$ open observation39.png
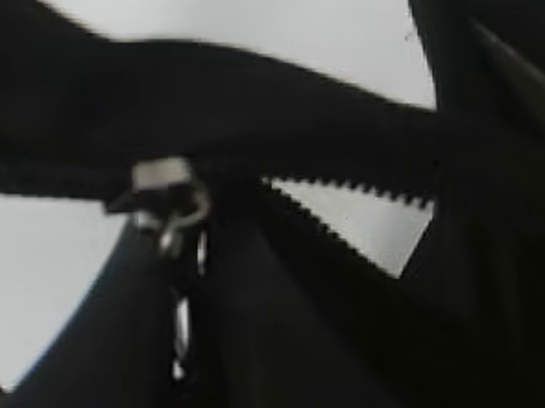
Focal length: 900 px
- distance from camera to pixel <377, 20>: 31.3 centimeters
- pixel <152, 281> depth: 9.8 centimeters
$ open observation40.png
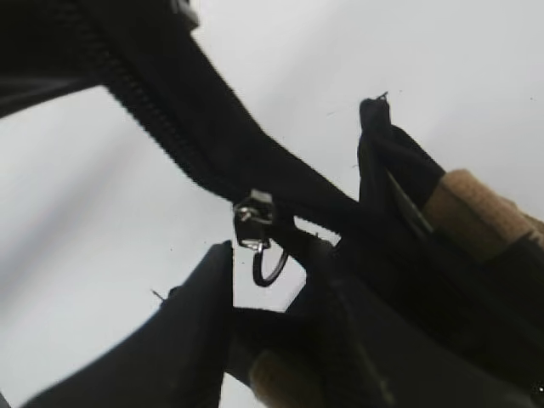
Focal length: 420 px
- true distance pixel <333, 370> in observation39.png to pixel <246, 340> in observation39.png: 0.9 centimeters
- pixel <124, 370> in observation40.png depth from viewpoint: 6.4 centimeters
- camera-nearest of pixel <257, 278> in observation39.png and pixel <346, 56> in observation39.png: pixel <257, 278> in observation39.png
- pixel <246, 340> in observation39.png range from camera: 8.9 centimeters
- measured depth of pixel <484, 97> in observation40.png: 31.9 centimeters
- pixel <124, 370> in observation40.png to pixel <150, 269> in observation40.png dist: 28.6 centimeters
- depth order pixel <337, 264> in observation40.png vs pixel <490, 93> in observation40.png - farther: pixel <490, 93> in observation40.png
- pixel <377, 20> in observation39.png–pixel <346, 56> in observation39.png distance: 1.6 centimeters
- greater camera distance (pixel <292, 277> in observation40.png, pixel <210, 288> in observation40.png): pixel <292, 277> in observation40.png
